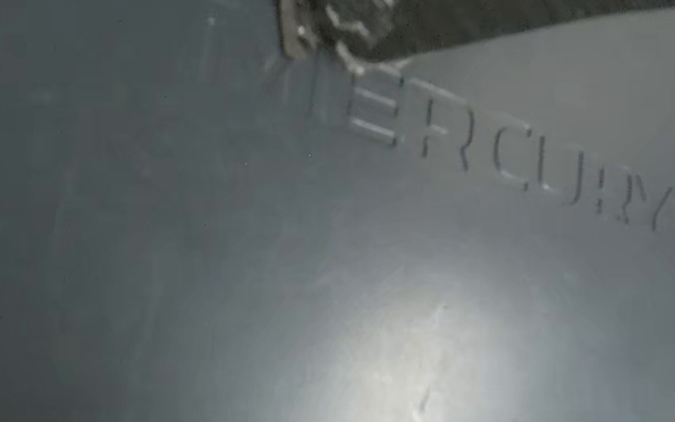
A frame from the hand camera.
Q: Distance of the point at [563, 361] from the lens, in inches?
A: approx. 4.1 inches
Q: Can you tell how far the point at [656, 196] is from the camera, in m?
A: approx. 0.125 metres
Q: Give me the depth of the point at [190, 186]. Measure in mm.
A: approx. 72 millimetres
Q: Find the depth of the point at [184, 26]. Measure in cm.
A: approx. 7.3 centimetres
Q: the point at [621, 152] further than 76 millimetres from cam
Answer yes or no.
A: yes
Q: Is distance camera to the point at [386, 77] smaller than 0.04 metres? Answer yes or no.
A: no
